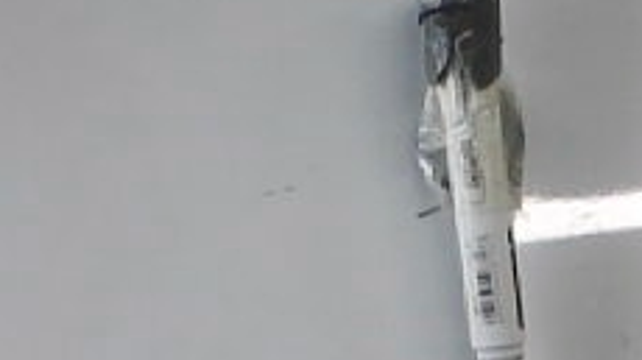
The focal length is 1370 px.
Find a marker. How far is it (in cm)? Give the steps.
Pixel: (470, 138)
Edges: (436, 182), (520, 182)
Size in pixels = 520 − 436 = 84 px
Real size ≈ 2.3 cm
Depth = focal length × real size ÷ size in pixels = 1370 × 2.3 ÷ 84 = 37.5 cm
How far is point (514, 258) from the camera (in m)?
0.367
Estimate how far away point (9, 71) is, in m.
0.380
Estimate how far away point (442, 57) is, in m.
0.356
